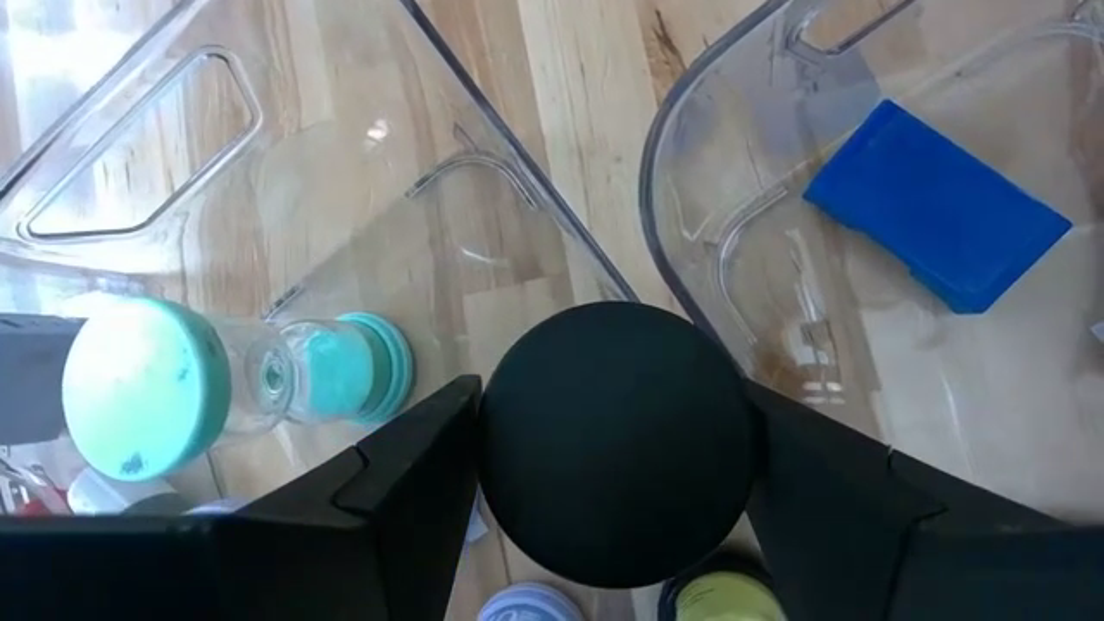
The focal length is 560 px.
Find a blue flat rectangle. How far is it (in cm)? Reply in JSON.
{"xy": [940, 206], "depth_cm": 16.7}
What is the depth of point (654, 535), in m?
0.084
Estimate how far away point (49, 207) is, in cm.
28.4
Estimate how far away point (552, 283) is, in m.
0.216
